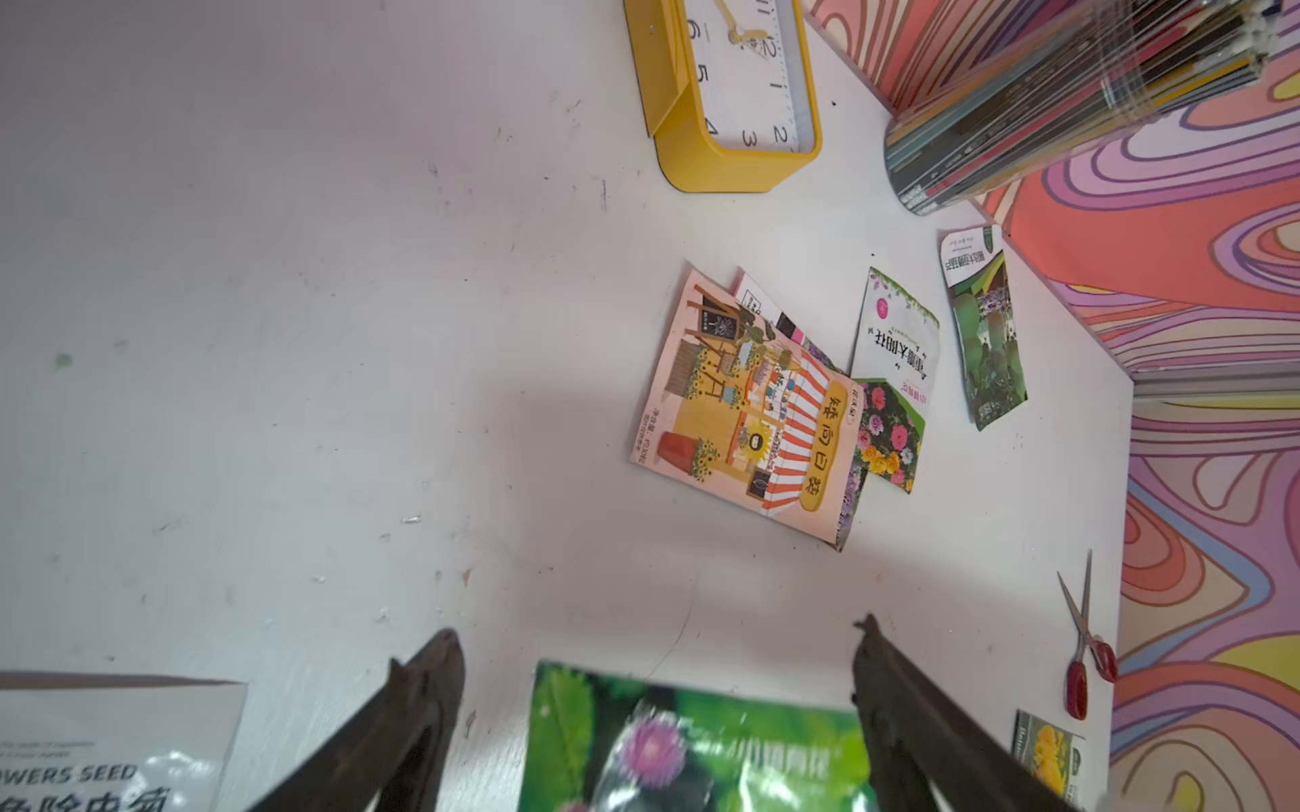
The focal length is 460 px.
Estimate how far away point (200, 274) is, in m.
0.171
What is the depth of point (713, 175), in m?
0.265
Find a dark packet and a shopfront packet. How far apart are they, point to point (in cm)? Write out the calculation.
Dark packet: at (984, 332), depth ~ 44.1 cm
Shopfront packet: at (747, 415), depth ~ 29.4 cm
Offset across the image ~ 27.0 cm
Depth offset = 44.1 - 29.4 = 14.7 cm
Distance = sqrt(offset across the image**2 + depth offset**2) = sqrt(27.0**2 + 14.7**2) = 30.7 cm
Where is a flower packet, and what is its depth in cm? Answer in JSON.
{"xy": [894, 371], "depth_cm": 37.6}
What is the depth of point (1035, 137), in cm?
30.9
